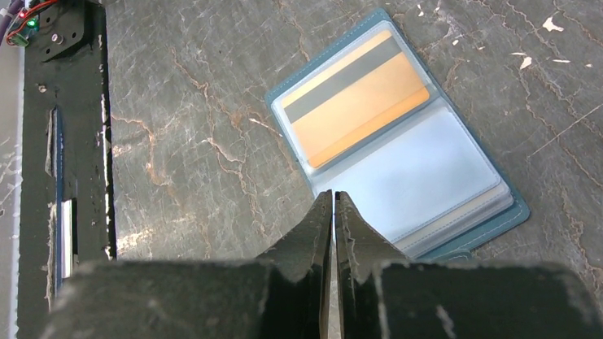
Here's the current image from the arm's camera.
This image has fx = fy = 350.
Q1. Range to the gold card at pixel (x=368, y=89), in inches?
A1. 8.6 in.

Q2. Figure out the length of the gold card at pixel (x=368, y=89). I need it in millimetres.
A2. 85 mm.

